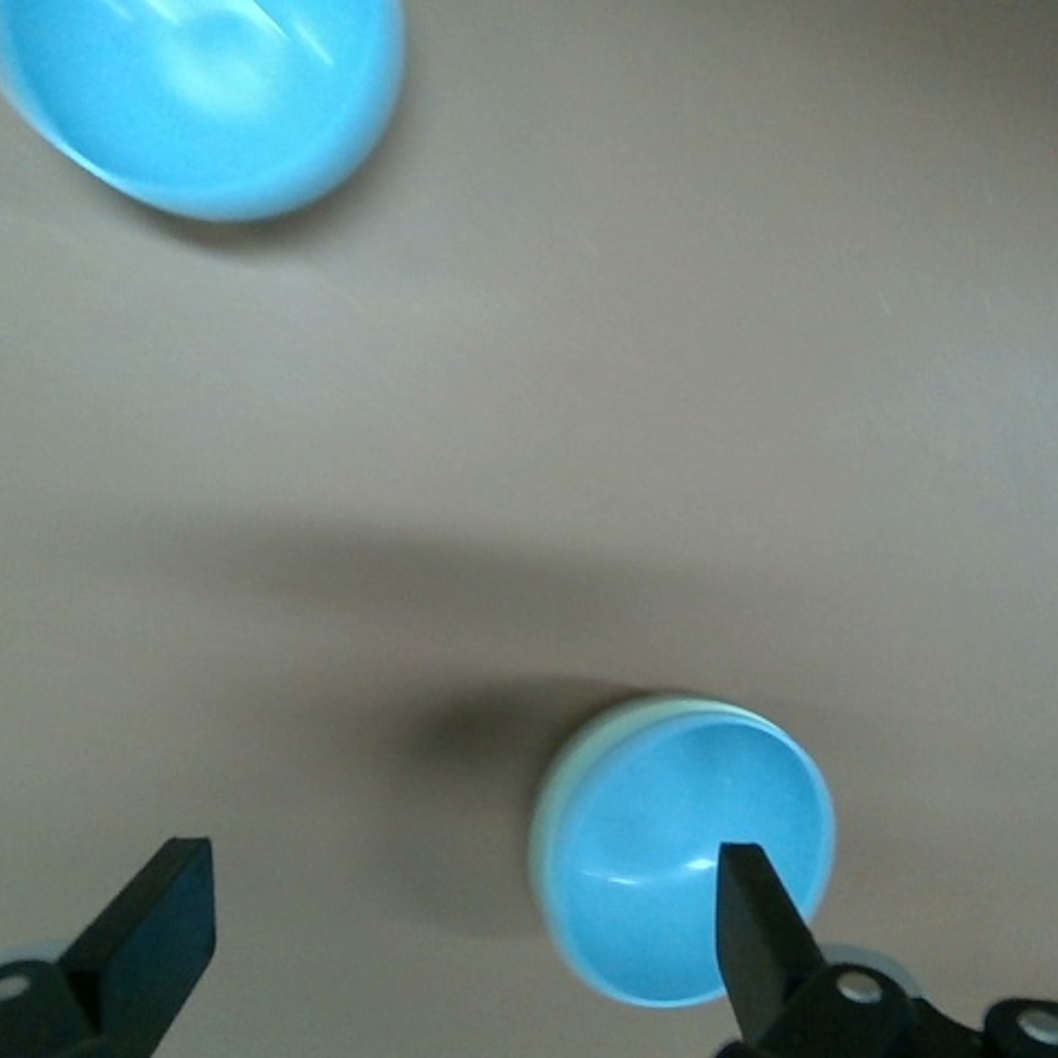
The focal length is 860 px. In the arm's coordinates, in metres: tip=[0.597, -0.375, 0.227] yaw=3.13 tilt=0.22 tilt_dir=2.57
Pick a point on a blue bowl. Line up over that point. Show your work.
Blue bowl: at (210, 109)
Spot straight below the gripper: (402, 577)
Gap right in the image ≈ -0.066 m
Gap up in the image ≈ 0.193 m
Image right, in the arm's axes = (cos(yaw), sin(yaw)) = (cos(3.13), sin(3.13)) = (-1.000, 0.012)
Image up, in the arm's axes = (-sin(yaw), cos(yaw)) = (-0.012, -1.000)
Move = gap right × image right + gap up × image up = -0.066 × (-1.000, 0.012) + 0.193 × (-0.012, -1.000) = (0.064, -0.194) m
Goal = tip + move = (0.597, -0.375) + (0.064, -0.194) = (0.661, -0.569) m
Distance to move = √(0.064² + (-0.194)²) = 0.204 m
Already lined up (within 0.02 m)? 0.204 ≥ 0.02, so no
